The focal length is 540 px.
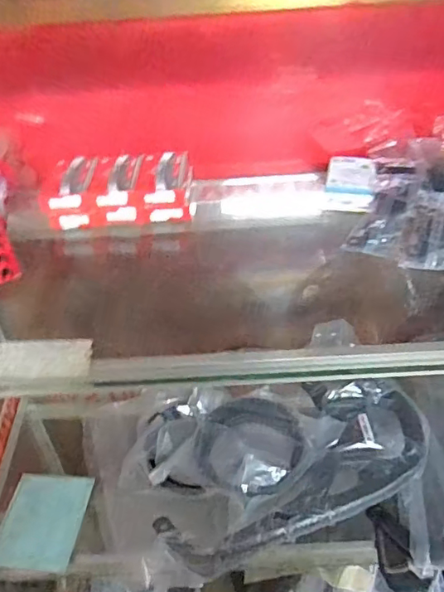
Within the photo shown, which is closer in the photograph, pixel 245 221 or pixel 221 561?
pixel 221 561

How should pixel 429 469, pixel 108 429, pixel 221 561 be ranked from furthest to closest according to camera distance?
pixel 108 429 → pixel 429 469 → pixel 221 561

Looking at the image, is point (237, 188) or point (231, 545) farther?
point (237, 188)

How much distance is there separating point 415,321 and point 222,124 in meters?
0.467

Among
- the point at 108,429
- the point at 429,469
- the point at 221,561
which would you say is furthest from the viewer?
the point at 108,429

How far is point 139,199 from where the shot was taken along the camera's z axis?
64.9cm

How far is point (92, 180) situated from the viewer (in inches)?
26.50

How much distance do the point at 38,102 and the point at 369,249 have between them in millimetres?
566

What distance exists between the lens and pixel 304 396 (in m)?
0.815

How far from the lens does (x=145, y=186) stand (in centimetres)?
65.4

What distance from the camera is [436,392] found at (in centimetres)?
86.2

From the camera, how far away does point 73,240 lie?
2.204ft

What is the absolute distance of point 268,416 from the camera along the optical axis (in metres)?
0.765

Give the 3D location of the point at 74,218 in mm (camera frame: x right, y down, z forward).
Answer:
(-173, -87, 655)

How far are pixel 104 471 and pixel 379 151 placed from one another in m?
0.595

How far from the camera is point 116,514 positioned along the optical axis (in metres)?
0.734

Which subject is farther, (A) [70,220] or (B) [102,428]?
(B) [102,428]

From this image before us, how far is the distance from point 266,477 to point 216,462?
0.301ft

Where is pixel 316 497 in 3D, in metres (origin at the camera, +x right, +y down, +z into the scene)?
(0.122, 0.258, 0.654)

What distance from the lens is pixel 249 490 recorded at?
69.0cm

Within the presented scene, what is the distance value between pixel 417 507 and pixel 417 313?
33.5cm

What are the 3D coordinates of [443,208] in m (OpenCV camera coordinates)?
(0.239, -0.090, 0.604)

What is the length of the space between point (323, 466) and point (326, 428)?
0.077m
